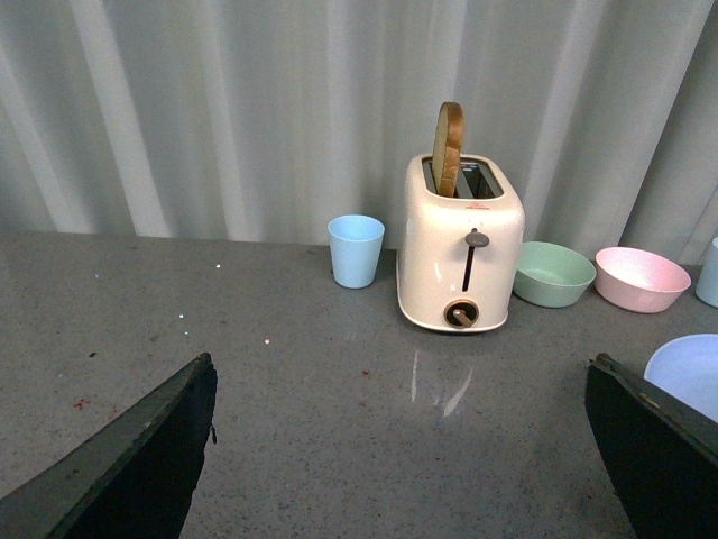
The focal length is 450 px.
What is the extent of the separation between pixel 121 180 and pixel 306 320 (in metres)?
0.383

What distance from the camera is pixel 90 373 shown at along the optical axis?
1.559 ft

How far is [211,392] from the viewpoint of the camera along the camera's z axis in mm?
98

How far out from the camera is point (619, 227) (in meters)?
0.688

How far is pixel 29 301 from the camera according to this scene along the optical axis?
0.580 meters

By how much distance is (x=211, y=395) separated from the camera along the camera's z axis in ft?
0.321

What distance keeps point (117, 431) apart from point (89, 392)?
0.457m

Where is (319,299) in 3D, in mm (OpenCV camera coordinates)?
(-54, 31, 609)

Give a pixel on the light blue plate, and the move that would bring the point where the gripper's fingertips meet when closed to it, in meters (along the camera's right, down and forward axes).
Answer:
(687, 376), offset (0.321, 0.080, 0.344)

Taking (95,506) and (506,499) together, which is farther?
(506,499)

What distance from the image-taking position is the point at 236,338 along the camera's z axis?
1.743ft

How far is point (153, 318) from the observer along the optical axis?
0.560 meters

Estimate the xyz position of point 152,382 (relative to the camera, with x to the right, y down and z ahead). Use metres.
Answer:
(-0.217, 0.111, 0.467)

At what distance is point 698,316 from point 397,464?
0.491 meters

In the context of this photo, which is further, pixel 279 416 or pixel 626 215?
pixel 626 215

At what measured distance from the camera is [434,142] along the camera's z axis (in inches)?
22.96

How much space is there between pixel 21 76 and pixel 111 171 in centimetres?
16.0

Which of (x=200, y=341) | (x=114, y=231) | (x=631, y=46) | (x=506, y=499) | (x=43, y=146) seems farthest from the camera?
(x=114, y=231)
